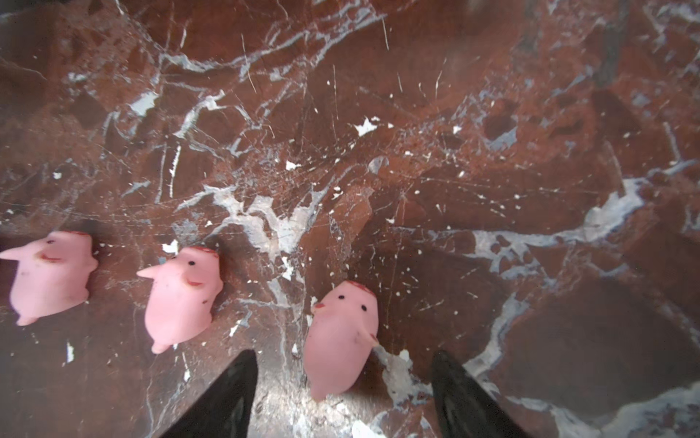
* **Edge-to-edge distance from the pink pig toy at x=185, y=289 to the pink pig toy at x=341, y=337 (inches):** 2.2 inches
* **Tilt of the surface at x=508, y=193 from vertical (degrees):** 90 deg
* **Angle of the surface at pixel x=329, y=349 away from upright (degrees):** 82 deg
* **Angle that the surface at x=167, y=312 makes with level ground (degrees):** 6 deg
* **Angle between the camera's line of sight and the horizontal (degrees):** 79 deg
